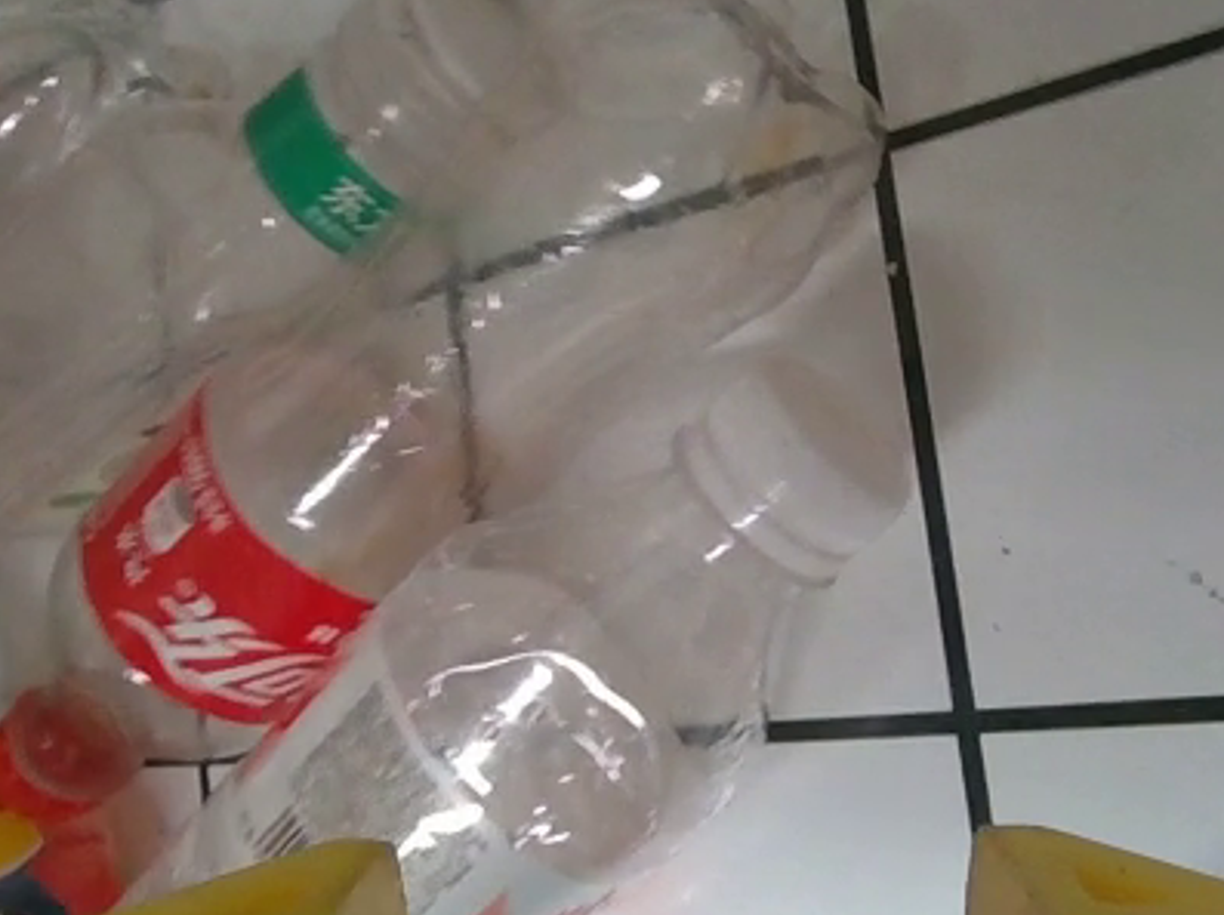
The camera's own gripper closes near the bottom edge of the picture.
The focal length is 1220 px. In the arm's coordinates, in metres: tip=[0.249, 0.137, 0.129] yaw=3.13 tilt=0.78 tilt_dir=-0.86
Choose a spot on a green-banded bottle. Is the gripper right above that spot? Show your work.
Green-banded bottle: at (325, 161)
Going straight down, the gripper lands at: (1088, 718)
Gap right in the picture: about -0.122 m
Gap up in the picture: about 0.102 m
Picture right, in the arm's axes = (cos(yaw), sin(yaw)) = (cos(3.13), sin(3.13)) = (-1.000, 0.012)
Picture up, in the arm's axes = (-sin(yaw), cos(yaw)) = (-0.012, -1.000)
Move = gap right * picture right + gap up * picture up = -0.122 * (-1.000, 0.012) + 0.102 * (-0.012, -1.000) = (0.121, -0.103) m
Goal = tip + move = (0.249, 0.137) + (0.121, -0.103) = (0.370, 0.034) m
Distance to move = sqrt(0.121^2 + (-0.103)^2) = 0.159 m
Lined up (within 0.02 m)? 0.159 >= 0.02, so no
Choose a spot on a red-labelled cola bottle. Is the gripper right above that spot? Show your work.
Red-labelled cola bottle: at (242, 562)
Going straight down, the gripper lands at: (1088, 718)
Gap right in the picture: about -0.127 m
Gap up in the picture: about 0.028 m
Picture right, in the arm's axes = (cos(yaw), sin(yaw)) = (cos(3.13), sin(3.13)) = (-1.000, 0.012)
Picture up, in the arm's axes = (-sin(yaw), cos(yaw)) = (-0.012, -1.000)
Move = gap right * picture right + gap up * picture up = -0.127 * (-1.000, 0.012) + 0.028 * (-0.012, -1.000) = (0.127, -0.030) m
Goal = tip + move = (0.249, 0.137) + (0.127, -0.030) = (0.376, 0.107) m
Distance to move = sqrt(0.127^2 + (-0.030)^2) = 0.130 m
Lined up (within 0.02 m)? 0.130 >= 0.02, so no
